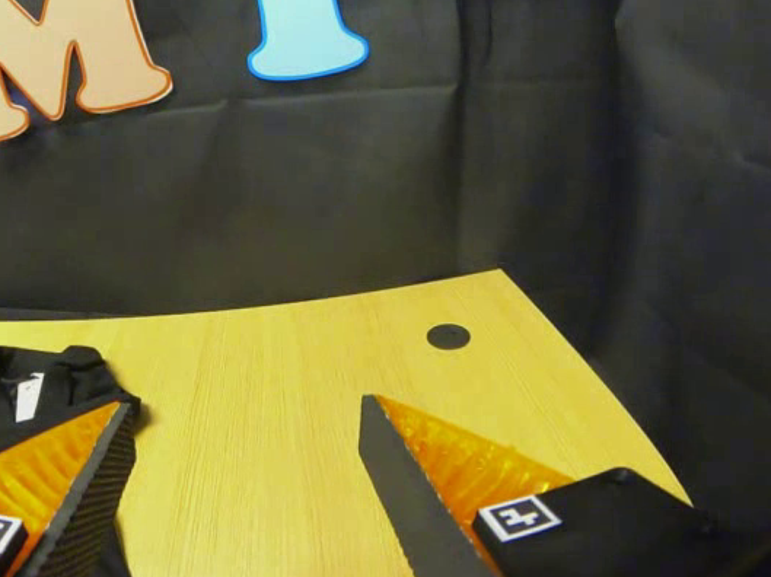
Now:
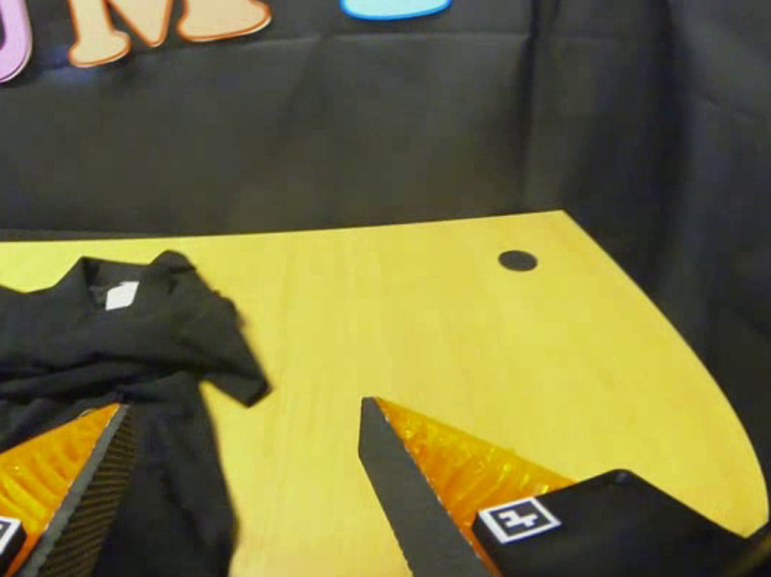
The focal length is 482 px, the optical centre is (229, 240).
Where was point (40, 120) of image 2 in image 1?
out of view
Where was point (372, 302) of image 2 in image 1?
[284, 402]
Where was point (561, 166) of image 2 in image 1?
[497, 229]
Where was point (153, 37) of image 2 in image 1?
[52, 110]
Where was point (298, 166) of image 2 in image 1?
[211, 241]
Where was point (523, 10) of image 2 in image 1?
[452, 56]
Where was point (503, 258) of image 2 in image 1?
[433, 334]
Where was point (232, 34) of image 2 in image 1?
[133, 104]
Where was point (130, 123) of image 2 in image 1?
[38, 199]
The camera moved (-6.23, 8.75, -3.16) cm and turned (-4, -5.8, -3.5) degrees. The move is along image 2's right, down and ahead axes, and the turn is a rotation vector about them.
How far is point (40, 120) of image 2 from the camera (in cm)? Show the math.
In image 1: out of view, so can't triangulate
Depth ≈ 86.6 cm
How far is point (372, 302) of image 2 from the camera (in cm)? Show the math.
In image 1: (284, 402)
Lens distortion: too large to triangulate
Depth ≈ 51.7 cm
